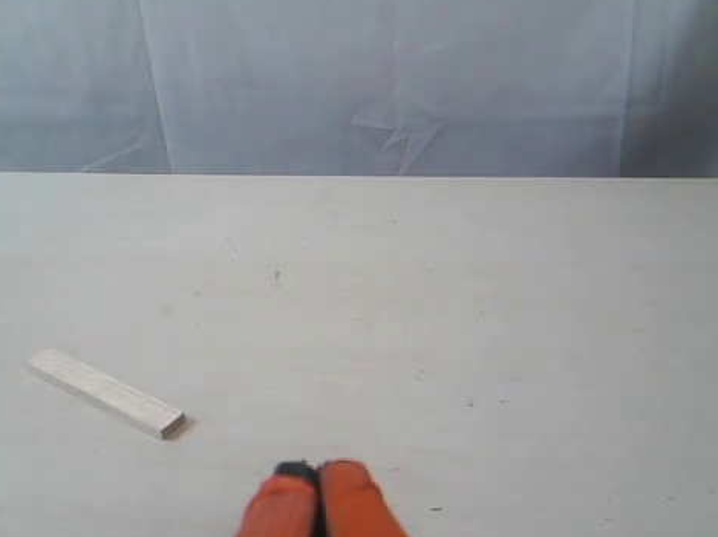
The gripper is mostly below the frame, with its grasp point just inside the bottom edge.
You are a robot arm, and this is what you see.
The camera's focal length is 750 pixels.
Question: If I wanted my jaws lined up with the plain stick, how far would I slide sideways?
A: 0.115 m left
B: 0.115 m right
Answer: A: 0.115 m left

Question: How much further along its pointing direction must the tool tip go to reach the level of the plain stick?
A: 0.122 m
B: 0.271 m
C: 0.403 m
D: 0.182 m
Answer: B: 0.271 m

